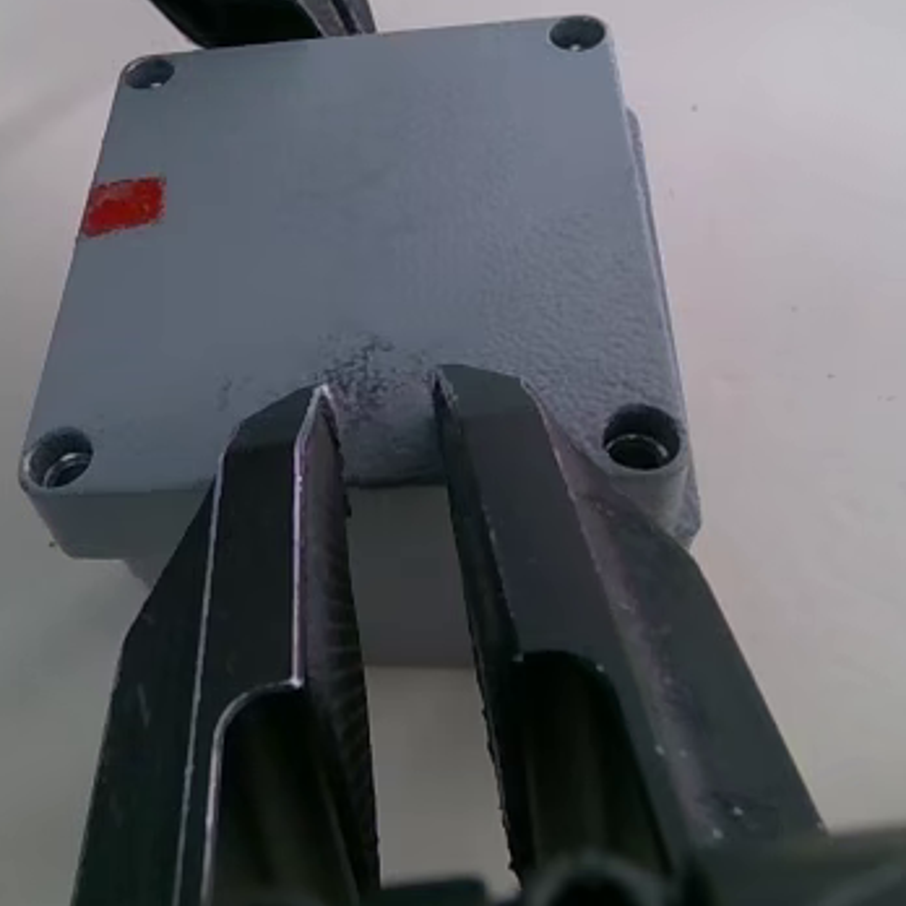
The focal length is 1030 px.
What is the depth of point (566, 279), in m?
0.111
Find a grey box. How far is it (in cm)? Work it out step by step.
Location: (360, 212)
Edge pixels: (44, 382), (666, 326)
Apparent size = √((666 - 44)² + (382 - 326)²) = 625 px
True size ≈ 6.8 cm
Depth = focal length · true size / apparent size = 1030 · 6.8 / 625 = 11.2 cm
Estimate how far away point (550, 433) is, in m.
0.090
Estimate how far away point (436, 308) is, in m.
0.113
